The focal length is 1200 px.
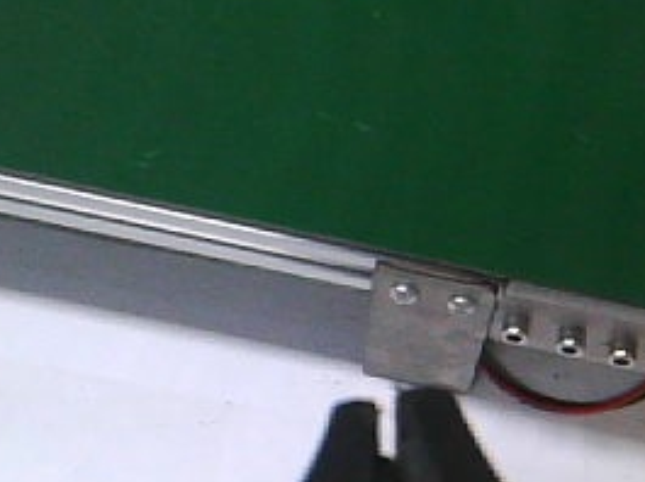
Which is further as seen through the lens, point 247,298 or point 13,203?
point 247,298

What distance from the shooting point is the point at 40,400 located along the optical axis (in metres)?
0.365

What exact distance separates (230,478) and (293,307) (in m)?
0.056

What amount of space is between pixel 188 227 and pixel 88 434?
8.0 centimetres

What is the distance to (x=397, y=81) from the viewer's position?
33.9 centimetres

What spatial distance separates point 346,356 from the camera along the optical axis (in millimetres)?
374

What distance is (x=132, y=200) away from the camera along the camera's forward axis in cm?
31.9

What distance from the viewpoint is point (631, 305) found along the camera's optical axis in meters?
0.306

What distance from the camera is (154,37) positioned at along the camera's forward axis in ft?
1.127

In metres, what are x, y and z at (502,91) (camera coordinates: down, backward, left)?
(-0.043, -0.339, -0.052)

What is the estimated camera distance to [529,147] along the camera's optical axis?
330mm

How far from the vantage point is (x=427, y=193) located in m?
0.321

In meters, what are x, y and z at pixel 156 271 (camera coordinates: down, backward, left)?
(0.009, -0.386, 0.053)

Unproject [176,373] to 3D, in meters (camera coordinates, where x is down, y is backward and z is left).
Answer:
(0.040, -0.370, 0.044)

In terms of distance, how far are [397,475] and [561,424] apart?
0.280 m

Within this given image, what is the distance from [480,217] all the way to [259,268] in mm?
62

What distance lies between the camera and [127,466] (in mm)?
356

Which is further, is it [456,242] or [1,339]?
[1,339]

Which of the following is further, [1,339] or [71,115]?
[1,339]
